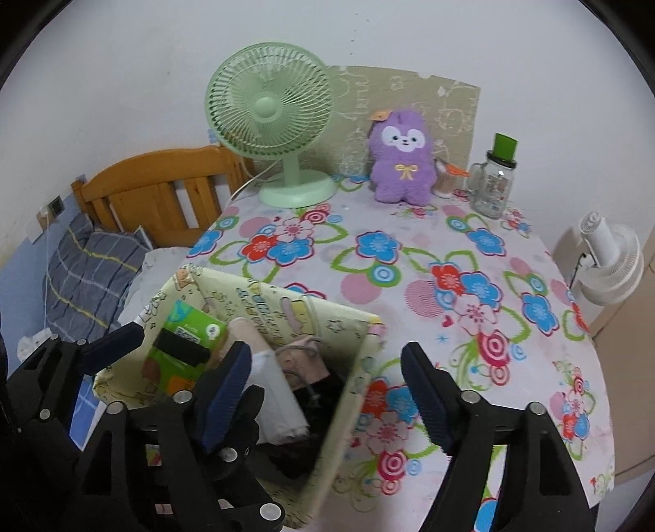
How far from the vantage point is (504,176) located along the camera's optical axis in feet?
1.303

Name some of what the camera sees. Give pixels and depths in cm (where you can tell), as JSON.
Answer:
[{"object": "purple plush toy", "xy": [403, 163], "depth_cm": 45.0}, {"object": "white sock", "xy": [278, 380], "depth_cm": 15.2}, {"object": "white fan", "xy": [610, 262]}, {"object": "green packet", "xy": [192, 332], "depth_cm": 17.4}, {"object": "pale yellow cartoon-print fabric box", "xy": [348, 327], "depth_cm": 19.6}]

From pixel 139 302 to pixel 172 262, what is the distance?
0.132 metres

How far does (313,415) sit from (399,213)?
410 millimetres

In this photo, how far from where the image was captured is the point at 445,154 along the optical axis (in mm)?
524

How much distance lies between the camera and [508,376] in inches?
8.87

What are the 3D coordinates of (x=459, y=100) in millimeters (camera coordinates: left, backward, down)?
(-315, -414, -422)

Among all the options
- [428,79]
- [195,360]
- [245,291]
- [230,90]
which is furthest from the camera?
[428,79]

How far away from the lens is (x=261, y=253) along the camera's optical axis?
0.396 m

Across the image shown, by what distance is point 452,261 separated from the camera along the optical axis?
369mm

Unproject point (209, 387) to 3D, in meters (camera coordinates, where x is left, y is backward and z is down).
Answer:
(0.041, -0.077, 0.038)

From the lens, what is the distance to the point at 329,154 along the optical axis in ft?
1.917

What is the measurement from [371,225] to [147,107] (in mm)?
759

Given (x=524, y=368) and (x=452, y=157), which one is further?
(x=452, y=157)

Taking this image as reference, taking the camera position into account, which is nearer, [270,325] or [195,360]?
[195,360]

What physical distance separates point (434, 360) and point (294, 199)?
0.392 metres

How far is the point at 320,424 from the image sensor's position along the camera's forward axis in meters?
0.179

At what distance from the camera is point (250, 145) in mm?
374
